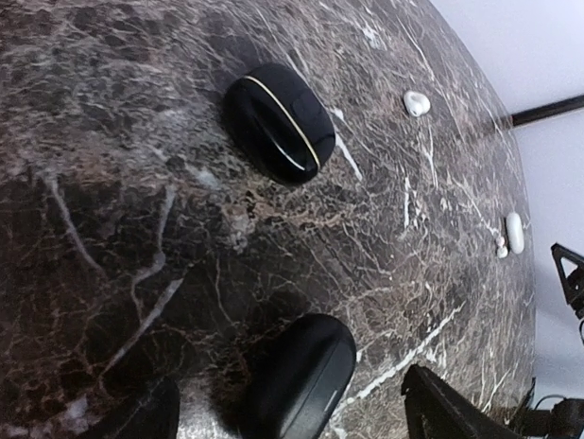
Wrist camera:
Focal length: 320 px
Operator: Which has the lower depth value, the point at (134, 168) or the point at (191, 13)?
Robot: point at (134, 168)
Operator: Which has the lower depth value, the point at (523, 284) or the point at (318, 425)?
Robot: point at (318, 425)
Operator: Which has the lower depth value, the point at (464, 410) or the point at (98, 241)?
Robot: point at (464, 410)
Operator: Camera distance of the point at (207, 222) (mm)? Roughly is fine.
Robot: 121
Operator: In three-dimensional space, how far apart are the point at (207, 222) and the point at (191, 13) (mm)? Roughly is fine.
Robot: 100
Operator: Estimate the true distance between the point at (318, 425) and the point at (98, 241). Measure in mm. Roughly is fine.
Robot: 106
